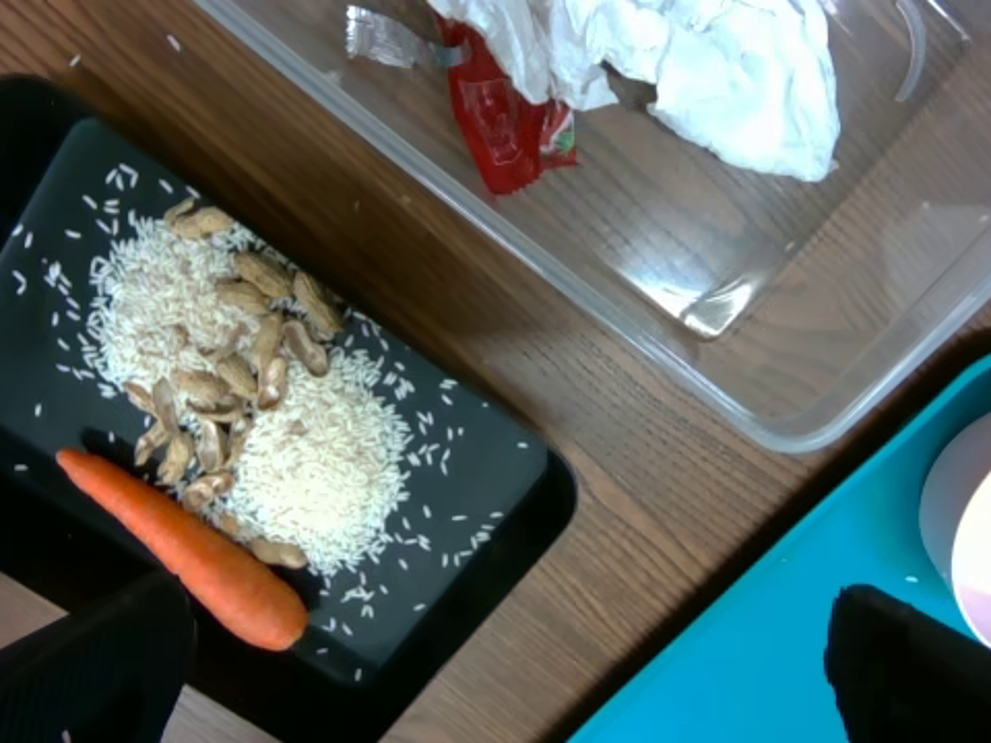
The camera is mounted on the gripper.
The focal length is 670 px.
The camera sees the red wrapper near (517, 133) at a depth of 9.3 in.
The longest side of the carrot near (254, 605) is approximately 5.3 in.
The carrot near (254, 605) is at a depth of 11.9 in.
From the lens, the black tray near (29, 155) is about 10.6 in away.
